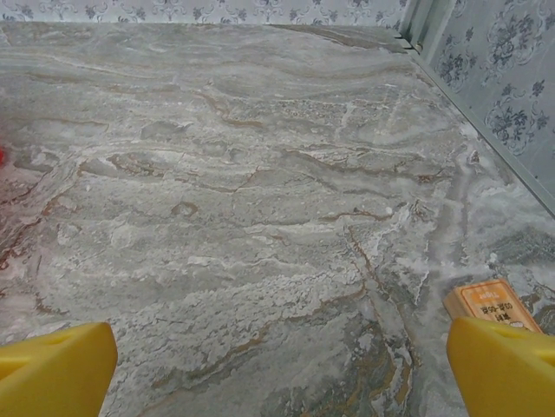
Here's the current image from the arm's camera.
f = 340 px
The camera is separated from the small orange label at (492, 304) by 157 millimetres.
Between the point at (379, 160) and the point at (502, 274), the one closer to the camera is the point at (502, 274).
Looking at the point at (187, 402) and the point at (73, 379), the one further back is the point at (187, 402).
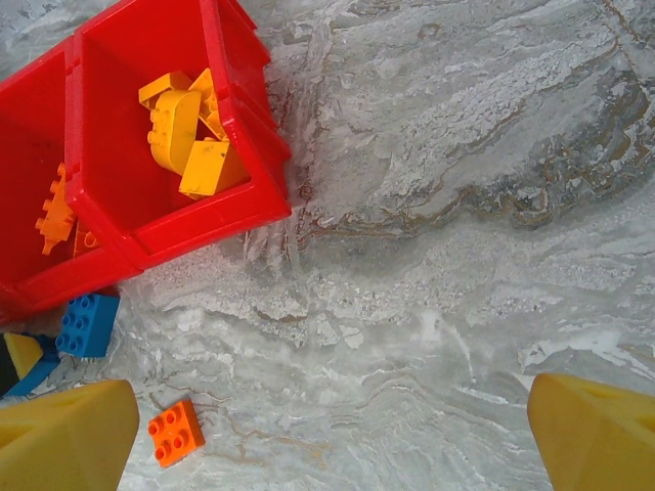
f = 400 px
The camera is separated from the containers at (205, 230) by 256 millimetres.
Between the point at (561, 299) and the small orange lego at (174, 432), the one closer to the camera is the point at (561, 299).
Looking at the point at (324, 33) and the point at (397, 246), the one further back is the point at (324, 33).
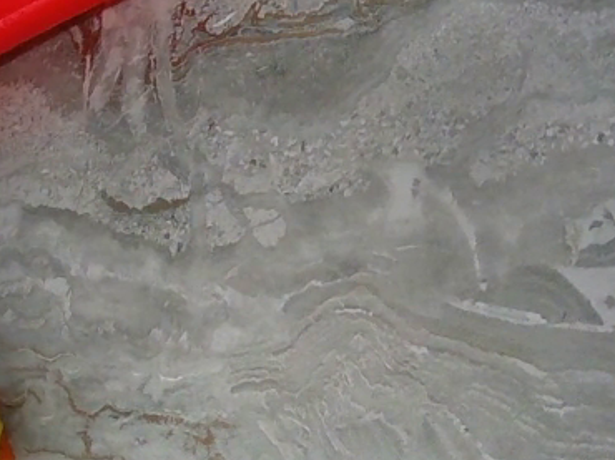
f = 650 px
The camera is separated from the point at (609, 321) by 160 millimetres.
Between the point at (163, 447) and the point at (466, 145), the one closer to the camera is the point at (466, 145).
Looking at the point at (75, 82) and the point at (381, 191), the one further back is the point at (75, 82).
